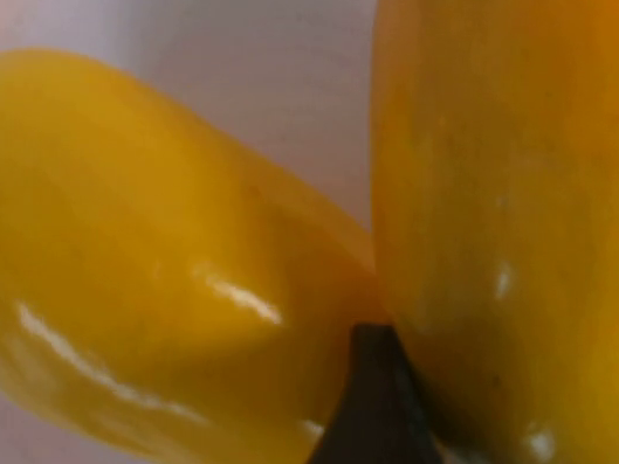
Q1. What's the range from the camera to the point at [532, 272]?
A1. Depth: 8.1 cm.

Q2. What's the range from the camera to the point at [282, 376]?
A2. Depth: 12.3 cm.

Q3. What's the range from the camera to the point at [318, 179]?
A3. Depth: 16.8 cm.

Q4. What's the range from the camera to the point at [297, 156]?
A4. Depth: 16.8 cm.

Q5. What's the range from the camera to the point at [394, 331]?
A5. Depth: 10.5 cm.

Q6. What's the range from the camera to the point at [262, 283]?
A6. Depth: 12.4 cm.

